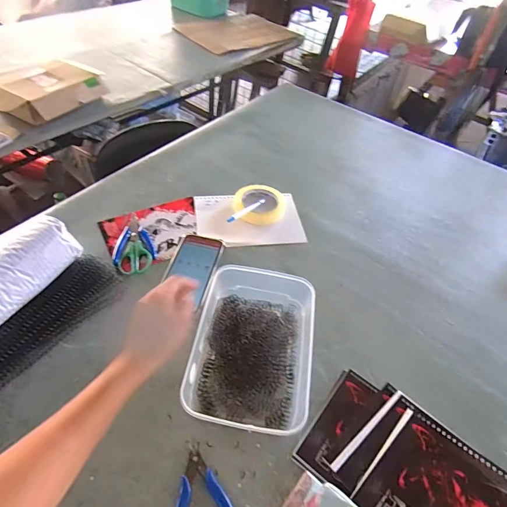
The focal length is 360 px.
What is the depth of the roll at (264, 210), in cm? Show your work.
Opposite edges: (231, 205), (286, 205)
Actual size across the line of sight ≈ 11.8 cm
Size in pixels = 286 − 231 = 55 px
Depth = focal length × actual size / size in pixels = 360 × 11.8 / 55 = 77.2 cm
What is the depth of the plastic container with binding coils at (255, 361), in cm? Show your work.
Opposite edges: (247, 266), (247, 430)
Actual size across the line of sight ≈ 23.7 cm
Size in pixels = 430 − 266 = 164 px
Depth = focal length × actual size / size in pixels = 360 × 23.7 / 164 = 52.0 cm
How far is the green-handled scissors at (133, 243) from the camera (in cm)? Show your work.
Opposite edges: (135, 217), (119, 272)
Actual size across the line of sight ≈ 10.6 cm
Size in pixels = √((135 − 119)² + (272 − 217)²) = 57 px
Depth = focal length × actual size / size in pixels = 360 × 10.6 / 57 = 66.9 cm
